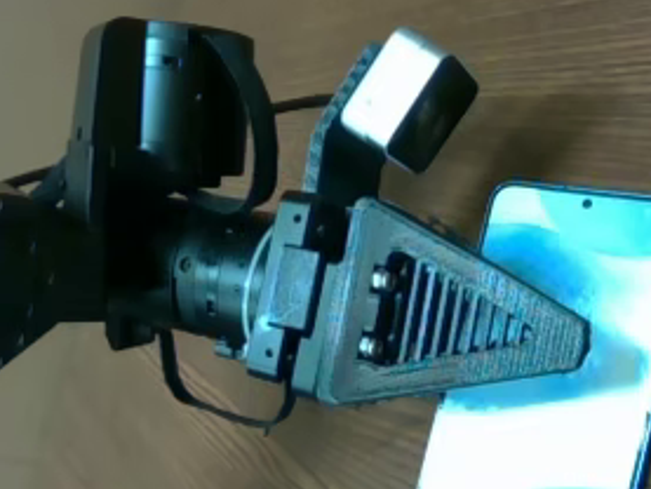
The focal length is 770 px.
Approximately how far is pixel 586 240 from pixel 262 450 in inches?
9.82

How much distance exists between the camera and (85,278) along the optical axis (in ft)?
0.91

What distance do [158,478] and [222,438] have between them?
10.5 cm

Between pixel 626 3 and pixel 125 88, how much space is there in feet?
0.66

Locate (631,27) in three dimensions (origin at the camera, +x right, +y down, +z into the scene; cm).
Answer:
(12.2, -8.6, 31.1)

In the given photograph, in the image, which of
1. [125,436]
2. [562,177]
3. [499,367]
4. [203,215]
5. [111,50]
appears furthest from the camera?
[125,436]

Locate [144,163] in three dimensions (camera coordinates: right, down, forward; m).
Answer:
(-0.066, -0.029, 0.280)

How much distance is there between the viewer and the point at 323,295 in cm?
24.6

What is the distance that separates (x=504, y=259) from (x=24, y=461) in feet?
2.35

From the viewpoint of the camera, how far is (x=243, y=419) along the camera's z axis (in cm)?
46.5

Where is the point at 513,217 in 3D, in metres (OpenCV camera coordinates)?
(0.078, -0.011, 0.322)

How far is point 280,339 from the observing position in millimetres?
247

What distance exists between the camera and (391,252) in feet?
0.79

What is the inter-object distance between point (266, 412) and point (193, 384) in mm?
117

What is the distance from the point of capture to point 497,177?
0.35 m

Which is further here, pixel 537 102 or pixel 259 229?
pixel 537 102

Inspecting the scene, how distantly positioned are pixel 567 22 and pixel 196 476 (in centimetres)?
36.9

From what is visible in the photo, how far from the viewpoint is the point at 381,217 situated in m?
0.24

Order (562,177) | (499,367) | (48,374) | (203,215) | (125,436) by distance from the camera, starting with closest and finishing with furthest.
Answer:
(499,367), (203,215), (562,177), (125,436), (48,374)

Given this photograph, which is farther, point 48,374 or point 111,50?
point 48,374

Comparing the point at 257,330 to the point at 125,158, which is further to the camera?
the point at 125,158

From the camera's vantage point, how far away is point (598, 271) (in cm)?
28.1

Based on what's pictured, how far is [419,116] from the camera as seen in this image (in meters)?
0.27
